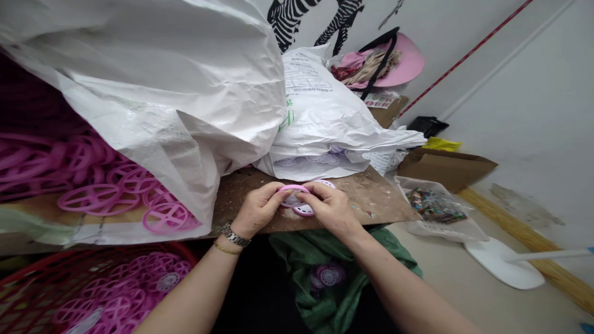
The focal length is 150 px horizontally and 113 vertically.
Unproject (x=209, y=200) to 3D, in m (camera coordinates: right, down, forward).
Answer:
(-0.138, 0.070, 0.227)

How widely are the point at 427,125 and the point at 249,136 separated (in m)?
2.246

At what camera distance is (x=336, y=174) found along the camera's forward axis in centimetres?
44.4

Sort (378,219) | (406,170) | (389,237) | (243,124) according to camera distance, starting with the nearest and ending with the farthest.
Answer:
(243,124) → (378,219) → (389,237) → (406,170)

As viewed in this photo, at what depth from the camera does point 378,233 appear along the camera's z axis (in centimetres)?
66.5

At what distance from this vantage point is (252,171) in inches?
16.57

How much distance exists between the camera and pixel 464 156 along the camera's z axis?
1374 mm

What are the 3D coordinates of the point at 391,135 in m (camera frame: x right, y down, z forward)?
(0.234, -0.104, 0.394)

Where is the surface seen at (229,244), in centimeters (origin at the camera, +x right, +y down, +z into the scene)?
(-10.1, 15.2, 21.6)

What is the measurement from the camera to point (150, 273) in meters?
0.518

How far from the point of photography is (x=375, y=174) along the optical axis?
48.7 cm

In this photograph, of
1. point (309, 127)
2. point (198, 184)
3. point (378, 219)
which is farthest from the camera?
point (309, 127)

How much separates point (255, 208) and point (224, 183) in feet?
0.645

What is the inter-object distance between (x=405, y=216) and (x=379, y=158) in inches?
33.77

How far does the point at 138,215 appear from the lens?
242 mm

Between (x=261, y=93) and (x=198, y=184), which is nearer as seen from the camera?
(x=198, y=184)

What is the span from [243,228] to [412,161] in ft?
5.495

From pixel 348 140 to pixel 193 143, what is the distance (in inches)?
13.78

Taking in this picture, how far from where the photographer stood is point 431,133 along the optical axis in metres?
1.816

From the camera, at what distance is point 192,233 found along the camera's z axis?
0.826 ft

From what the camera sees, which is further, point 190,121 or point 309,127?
point 309,127

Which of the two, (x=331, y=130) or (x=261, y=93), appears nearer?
(x=261, y=93)

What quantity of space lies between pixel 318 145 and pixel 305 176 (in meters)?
0.116
